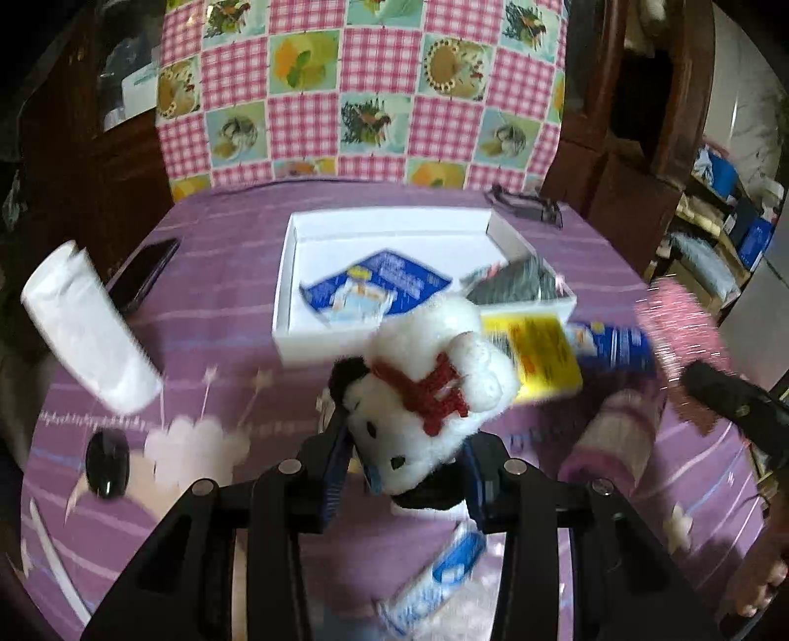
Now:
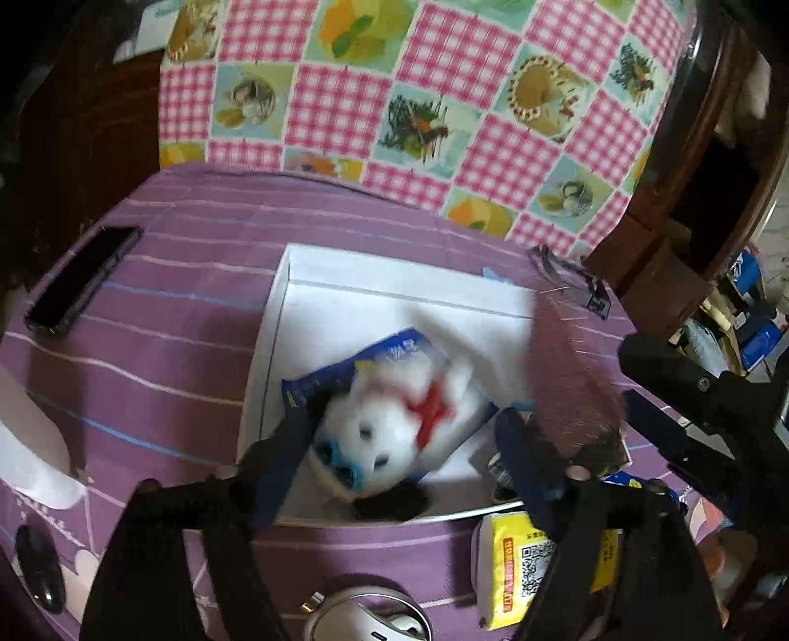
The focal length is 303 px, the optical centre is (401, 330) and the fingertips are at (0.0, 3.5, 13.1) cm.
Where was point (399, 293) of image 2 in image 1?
[378, 231]
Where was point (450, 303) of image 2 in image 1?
[419, 230]
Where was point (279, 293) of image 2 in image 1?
[290, 245]
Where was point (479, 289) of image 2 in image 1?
[438, 217]
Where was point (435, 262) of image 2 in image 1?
[401, 205]
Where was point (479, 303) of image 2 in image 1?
[441, 226]
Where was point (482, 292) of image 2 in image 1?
[442, 218]
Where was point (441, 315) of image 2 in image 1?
[414, 240]
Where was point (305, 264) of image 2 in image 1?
[306, 224]
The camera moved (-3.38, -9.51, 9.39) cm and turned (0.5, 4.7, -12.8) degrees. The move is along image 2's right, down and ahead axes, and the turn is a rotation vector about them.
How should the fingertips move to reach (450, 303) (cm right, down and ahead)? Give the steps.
Same point in image 1: (419, 230)
Lens distortion: too large to triangulate
Estimated depth ≈ 28.7 cm
Right of the camera ≈ 4.8 cm
Down from the camera ≈ -2.6 cm
From the fingertips = (right, down, depth) - fingertips = (4.8, -2.6, 28.7) - (0.0, 3.5, 13.1) = (4.8, -6.1, 15.6) cm
Between the fingers? no
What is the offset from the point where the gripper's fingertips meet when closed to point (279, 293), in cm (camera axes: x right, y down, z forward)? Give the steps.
Same point in image 1: (290, 245)
Lens distortion: too large to triangulate
Estimated depth ≈ 20.6 cm
Right of the camera ≈ -8.8 cm
Down from the camera ≈ -2.7 cm
From the fingertips = (right, down, depth) - fingertips = (-8.8, -2.7, 20.6) - (0.0, 3.5, 13.1) = (-8.8, -6.2, 7.5) cm
Between the fingers? no
